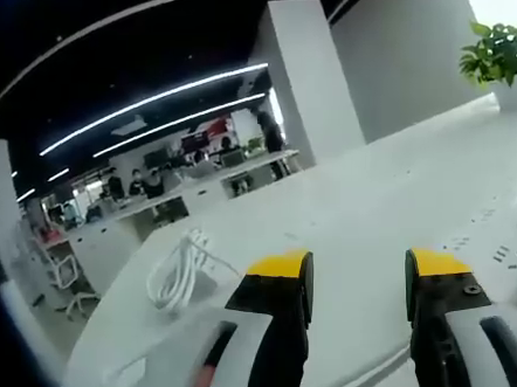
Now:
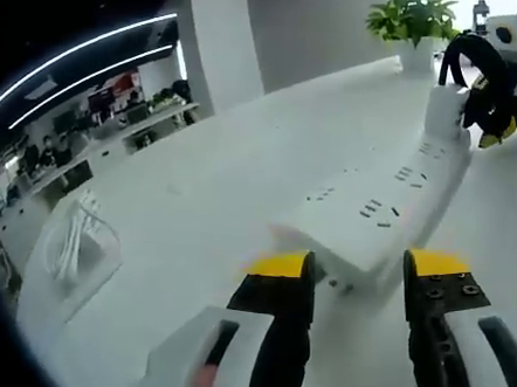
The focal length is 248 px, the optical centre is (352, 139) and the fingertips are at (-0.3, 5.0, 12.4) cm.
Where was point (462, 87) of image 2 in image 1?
out of view
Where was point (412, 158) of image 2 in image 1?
out of view
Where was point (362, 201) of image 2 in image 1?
[493, 248]
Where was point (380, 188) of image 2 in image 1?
[507, 236]
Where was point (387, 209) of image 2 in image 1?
[514, 254]
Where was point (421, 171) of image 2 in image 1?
out of view
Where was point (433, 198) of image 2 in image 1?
out of view
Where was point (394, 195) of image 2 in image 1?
out of view
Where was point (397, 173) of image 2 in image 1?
out of view
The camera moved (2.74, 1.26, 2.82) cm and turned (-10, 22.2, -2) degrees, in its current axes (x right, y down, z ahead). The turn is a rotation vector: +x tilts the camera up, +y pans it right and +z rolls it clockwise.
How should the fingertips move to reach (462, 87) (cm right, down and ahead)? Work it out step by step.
Match in image 1: out of view, so can't triangulate
Depth by eye ≈ 21.9 cm
Right of the camera ≈ 10.6 cm
Down from the camera ≈ -5.0 cm
Offset = (right, down, depth) − fingertips = (10.6, -5.0, 21.9) − (-0.3, 5.0, 12.4) = (10.9, -10.0, 9.5) cm
If I closed now, would that point be between the fingertips? no
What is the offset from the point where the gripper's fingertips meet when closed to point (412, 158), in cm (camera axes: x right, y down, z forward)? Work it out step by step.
Match in image 1: out of view, so can't triangulate
Depth by eye ≈ 19.3 cm
Right of the camera = (x − centre x) × depth ÷ focal length = (412 − 352) × 19.3 ÷ 248 = 4.7 cm
Down from the camera = (y − centre y) × depth ÷ focal length = (158 − 139) × 19.3 ÷ 248 = 1.5 cm
Offset = (right, down, depth) − fingertips = (4.7, 1.5, 19.3) − (-0.3, 5.0, 12.4) = (5.0, -3.5, 6.9) cm
If I closed now, would that point be between the fingertips? no
